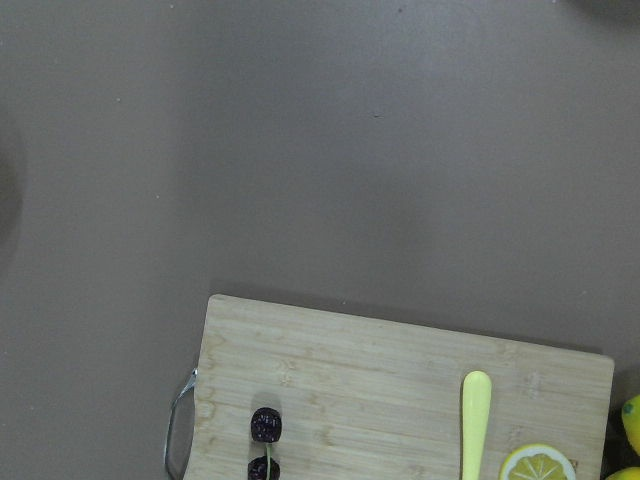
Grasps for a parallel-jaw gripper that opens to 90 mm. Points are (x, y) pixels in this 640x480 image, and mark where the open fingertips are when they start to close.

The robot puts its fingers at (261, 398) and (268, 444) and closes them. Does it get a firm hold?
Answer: Yes

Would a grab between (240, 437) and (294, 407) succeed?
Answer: Yes

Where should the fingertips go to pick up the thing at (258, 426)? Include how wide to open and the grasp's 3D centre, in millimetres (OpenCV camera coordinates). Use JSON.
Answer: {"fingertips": [[240, 420], [296, 421]], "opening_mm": 45, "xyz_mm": [-42, 145, 367]}

